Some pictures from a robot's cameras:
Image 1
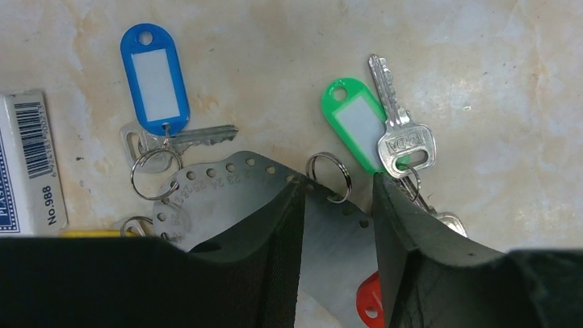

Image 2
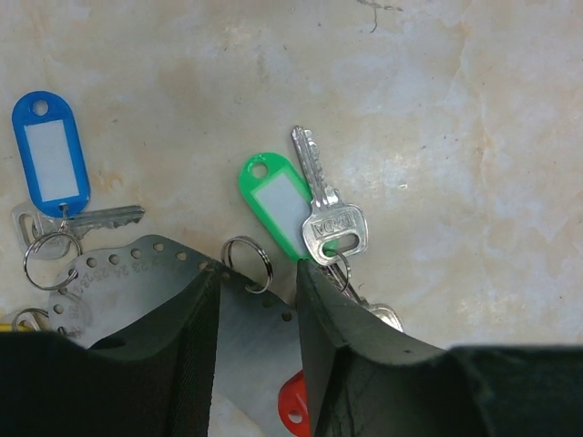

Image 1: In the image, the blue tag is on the left.
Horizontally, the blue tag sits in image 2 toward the left.
